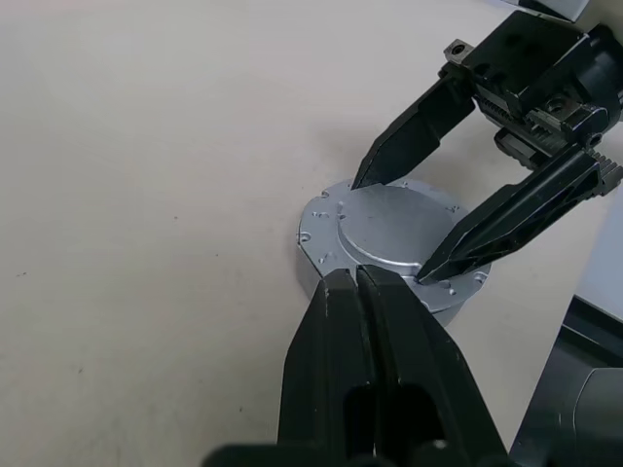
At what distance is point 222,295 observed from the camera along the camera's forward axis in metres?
0.177

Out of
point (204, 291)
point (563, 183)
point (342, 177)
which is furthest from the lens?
point (342, 177)

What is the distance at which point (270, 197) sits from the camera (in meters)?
0.221

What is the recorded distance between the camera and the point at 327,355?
6.4cm

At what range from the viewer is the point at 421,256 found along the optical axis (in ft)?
0.531

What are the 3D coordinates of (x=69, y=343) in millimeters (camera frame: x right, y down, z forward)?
(-99, 45, 156)

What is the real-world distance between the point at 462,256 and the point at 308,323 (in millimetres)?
91

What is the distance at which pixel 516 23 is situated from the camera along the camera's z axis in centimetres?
15.3

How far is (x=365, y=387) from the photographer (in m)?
0.060

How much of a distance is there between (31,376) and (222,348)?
0.072 m

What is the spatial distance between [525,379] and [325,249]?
0.339ft

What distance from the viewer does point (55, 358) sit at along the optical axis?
15.2 centimetres

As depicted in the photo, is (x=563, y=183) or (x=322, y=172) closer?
(x=563, y=183)

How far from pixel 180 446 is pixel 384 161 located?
5.95 inches

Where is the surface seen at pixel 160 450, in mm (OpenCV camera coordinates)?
(-54, 76, 134)

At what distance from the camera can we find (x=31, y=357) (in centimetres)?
15.1

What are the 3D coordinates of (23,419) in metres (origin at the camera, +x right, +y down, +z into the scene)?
(-0.103, 0.066, 0.137)

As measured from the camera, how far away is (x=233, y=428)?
0.464ft

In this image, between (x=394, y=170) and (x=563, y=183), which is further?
(x=394, y=170)

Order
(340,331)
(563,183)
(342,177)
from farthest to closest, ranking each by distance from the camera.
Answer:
(342,177), (563,183), (340,331)

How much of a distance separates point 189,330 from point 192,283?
2.4 centimetres

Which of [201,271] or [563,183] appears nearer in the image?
[563,183]

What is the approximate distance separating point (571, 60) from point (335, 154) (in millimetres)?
140
